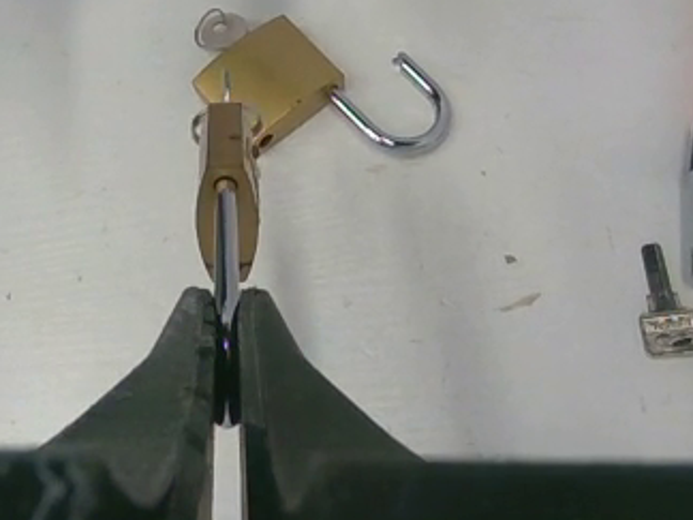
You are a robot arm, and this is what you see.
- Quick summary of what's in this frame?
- A dark gripper pinches a brass padlock by its shackle over a white surface, with an open brass padlock behind it and a key-like metal piece at the right edge.
- camera to the loose key at (670, 326) distance pls
- 300 millimetres
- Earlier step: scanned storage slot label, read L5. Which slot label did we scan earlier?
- The slot label scanned earlier was L5.
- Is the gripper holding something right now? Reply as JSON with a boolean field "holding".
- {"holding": true}
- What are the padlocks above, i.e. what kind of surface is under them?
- a white surface
